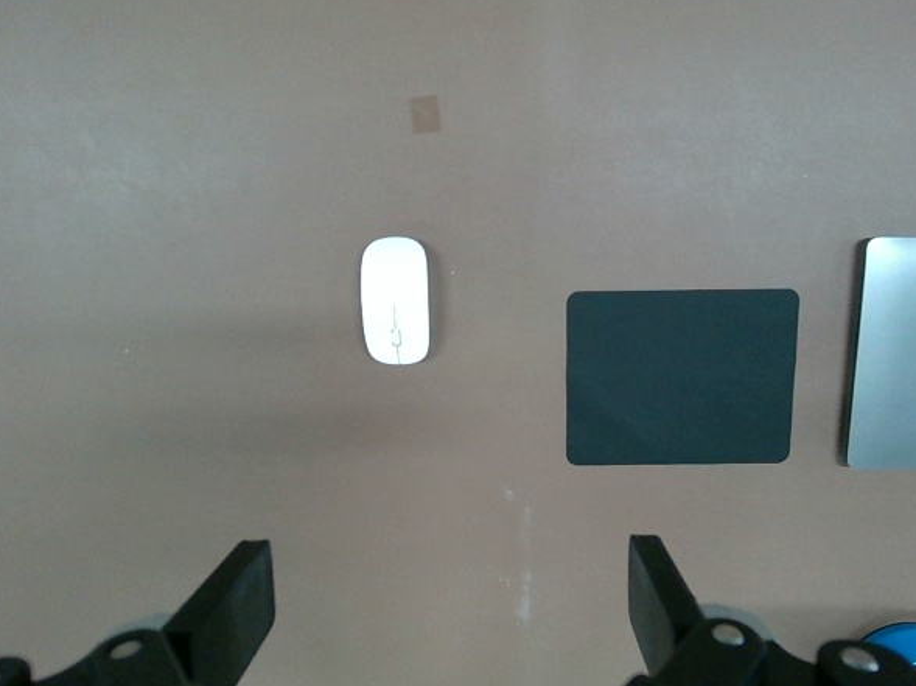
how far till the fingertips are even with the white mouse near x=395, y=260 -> 36.7 cm forward.
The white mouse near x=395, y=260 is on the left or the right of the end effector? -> Left!
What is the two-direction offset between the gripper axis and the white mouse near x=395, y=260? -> 7.3 cm left, then 8.3 cm up.
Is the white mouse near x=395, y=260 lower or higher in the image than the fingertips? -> Higher.
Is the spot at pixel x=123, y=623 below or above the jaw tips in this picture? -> Below.
